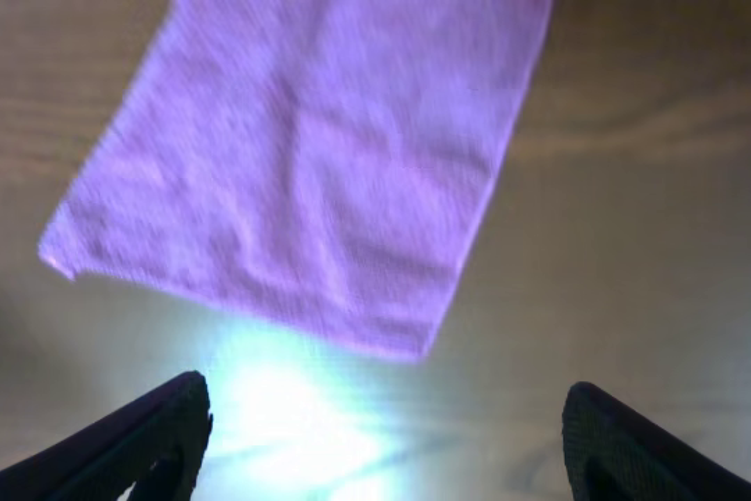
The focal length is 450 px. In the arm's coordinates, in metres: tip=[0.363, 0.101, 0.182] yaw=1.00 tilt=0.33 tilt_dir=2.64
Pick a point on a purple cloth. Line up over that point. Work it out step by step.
Purple cloth: at (280, 194)
Spot straight below the gripper: (394, 274)
Error right in the image ≈ -0.072 m
Error up in the image ≈ 0.050 m
Image right, in the arm's axes = (cos(yaw), sin(yaw)) = (cos(1.00), sin(1.00)) = (0.540, 0.841)
Image up, in the arm's axes = (-sin(yaw), cos(yaw)) = (-0.841, 0.540)
Move = error right × image right + error up × image up = -0.072 × (0.540, 0.841) + 0.050 × (-0.841, 0.540) = (-0.081, -0.034) m
Target = tip + move = (0.363, 0.101) + (-0.081, -0.034) = (0.282, 0.067) m
Distance to move = √((-0.081)² + (-0.034)²) = 0.088 m
Lined up before the move (within 0.02 m)? 0.088 ≥ 0.02, so no
